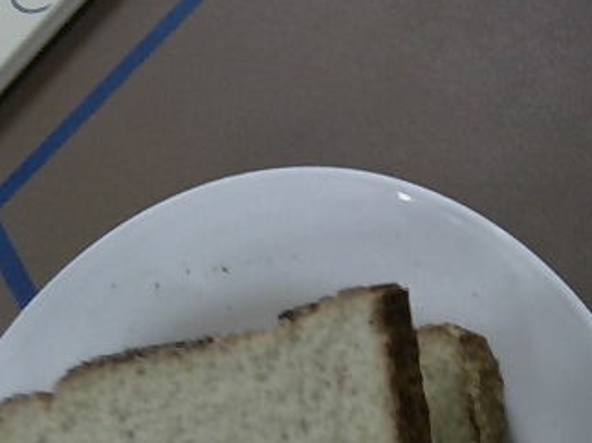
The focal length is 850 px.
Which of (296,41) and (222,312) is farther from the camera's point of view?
(296,41)

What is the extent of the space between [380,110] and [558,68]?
0.058 meters

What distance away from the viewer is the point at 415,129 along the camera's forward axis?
273 mm

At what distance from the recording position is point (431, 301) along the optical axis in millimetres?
216

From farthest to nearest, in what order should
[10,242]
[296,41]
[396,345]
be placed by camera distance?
[10,242], [296,41], [396,345]

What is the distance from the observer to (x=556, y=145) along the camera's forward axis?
247 mm

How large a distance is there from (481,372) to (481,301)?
0.019 m

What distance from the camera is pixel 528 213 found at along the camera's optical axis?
24.3cm

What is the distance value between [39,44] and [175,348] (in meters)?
0.208

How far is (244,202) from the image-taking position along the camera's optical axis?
0.248 meters

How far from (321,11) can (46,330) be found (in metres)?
0.148

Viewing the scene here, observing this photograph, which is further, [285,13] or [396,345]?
[285,13]

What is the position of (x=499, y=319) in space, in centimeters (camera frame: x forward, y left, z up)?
(20.3, -4.9, -2.4)

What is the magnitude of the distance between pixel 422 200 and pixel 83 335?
0.116m

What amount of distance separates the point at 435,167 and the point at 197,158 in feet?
0.307

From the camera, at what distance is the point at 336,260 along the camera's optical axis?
0.234 meters

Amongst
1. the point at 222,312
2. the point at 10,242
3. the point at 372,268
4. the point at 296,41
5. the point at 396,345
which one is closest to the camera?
the point at 396,345

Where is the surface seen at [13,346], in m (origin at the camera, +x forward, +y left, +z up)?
(0.269, 0.089, -0.040)

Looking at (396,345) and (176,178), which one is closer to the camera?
(396,345)

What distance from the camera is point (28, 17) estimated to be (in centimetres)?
38.9

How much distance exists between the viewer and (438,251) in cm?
21.5

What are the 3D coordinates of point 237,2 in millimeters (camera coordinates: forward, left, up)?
(334, 23, 86)

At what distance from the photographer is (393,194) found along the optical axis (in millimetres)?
226
